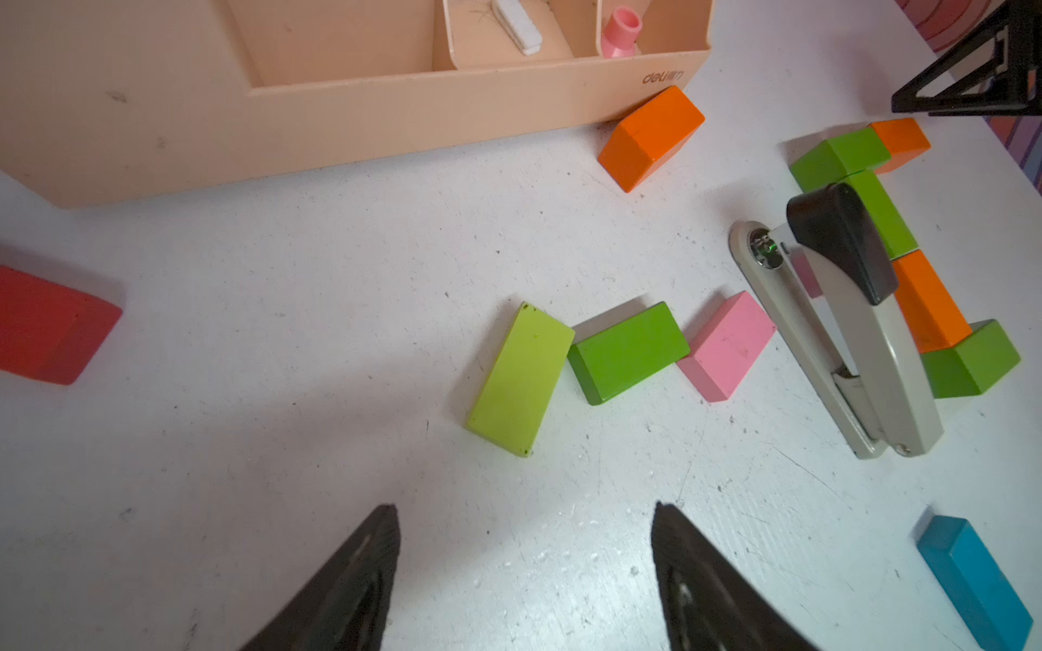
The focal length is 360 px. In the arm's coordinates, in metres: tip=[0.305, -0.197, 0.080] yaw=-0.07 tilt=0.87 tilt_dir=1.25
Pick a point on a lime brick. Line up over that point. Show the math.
Lime brick: pixel (521, 378)
Where the gripper would land: (479, 504)
Gap right in the image ≈ 0.014 m
Gap up in the image ≈ 0.047 m
Image right, in the arm's axes = (cos(yaw), sin(yaw)) = (cos(-0.07), sin(-0.07)) = (0.998, -0.070)
Image up, in the arm's axes = (-sin(yaw), cos(yaw)) = (0.070, 0.998)
Move = gap right · image right + gap up · image up = 0.014 · (0.998, -0.070) + 0.047 · (0.070, 0.998) = (0.017, 0.046) m
Goal = tip + move = (0.305, -0.197) + (0.017, 0.046) = (0.322, -0.151) m
Length of the move = √(0.017² + 0.046²) = 0.049 m
Lined up to begin with (within 0.02 m)? 0.049 ≥ 0.02, so no
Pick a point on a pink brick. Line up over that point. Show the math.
Pink brick: pixel (728, 345)
Where the gripper would land: (479, 504)
Gap right in the image ≈ 0.128 m
Gap up in the image ≈ 0.070 m
Image right, in the arm's axes = (cos(yaw), sin(yaw)) = (cos(-0.07), sin(-0.07)) = (0.998, -0.070)
Image up, in the arm's axes = (-sin(yaw), cos(yaw)) = (0.070, 0.998)
Move = gap right · image right + gap up · image up = 0.128 · (0.998, -0.070) + 0.070 · (0.070, 0.998) = (0.133, 0.061) m
Goal = tip + move = (0.305, -0.197) + (0.133, 0.061) = (0.438, -0.136) m
Length of the move = √(0.133² + 0.061²) = 0.146 m
Lined up to begin with (within 0.02 m)? 0.146 ≥ 0.02, so no
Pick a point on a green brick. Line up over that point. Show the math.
Green brick: pixel (627, 351)
Where the gripper would land: (479, 504)
Gap right in the image ≈ 0.067 m
Gap up in the image ≈ 0.063 m
Image right, in the arm's axes = (cos(yaw), sin(yaw)) = (cos(-0.07), sin(-0.07)) = (0.998, -0.070)
Image up, in the arm's axes = (-sin(yaw), cos(yaw)) = (0.070, 0.998)
Move = gap right · image right + gap up · image up = 0.067 · (0.998, -0.070) + 0.063 · (0.070, 0.998) = (0.071, 0.058) m
Goal = tip + move = (0.305, -0.197) + (0.071, 0.058) = (0.376, -0.139) m
Length of the move = √(0.071² + 0.058²) = 0.092 m
Lined up to begin with (within 0.02 m)? 0.092 ≥ 0.02, so no
